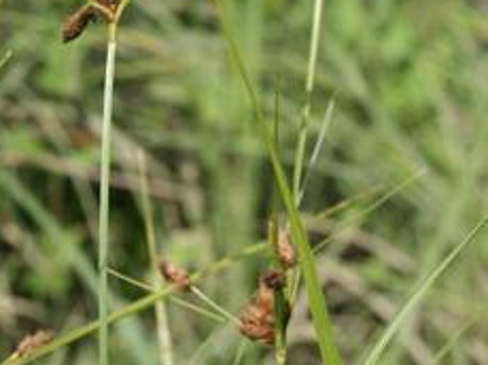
Q1. What's the overall length of the brown seed cluster at pixel column 266, row 296?
A1. 2.6 cm

Q2. Need depth of the brown seed cluster at pixel column 266, row 296 from the camera.
A2. 62.2 cm

